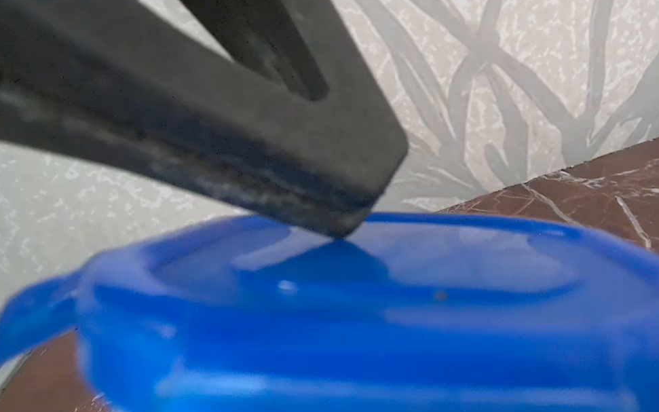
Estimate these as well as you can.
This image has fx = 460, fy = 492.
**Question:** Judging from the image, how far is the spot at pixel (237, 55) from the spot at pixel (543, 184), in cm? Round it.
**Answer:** 38 cm

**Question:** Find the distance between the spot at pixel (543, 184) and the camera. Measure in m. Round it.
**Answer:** 0.40 m

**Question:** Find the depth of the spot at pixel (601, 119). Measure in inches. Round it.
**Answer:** 19 in

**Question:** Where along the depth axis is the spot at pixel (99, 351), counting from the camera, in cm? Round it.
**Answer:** 7 cm

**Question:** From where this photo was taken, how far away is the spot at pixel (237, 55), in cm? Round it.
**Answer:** 9 cm

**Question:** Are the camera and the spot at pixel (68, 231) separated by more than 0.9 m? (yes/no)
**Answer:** no

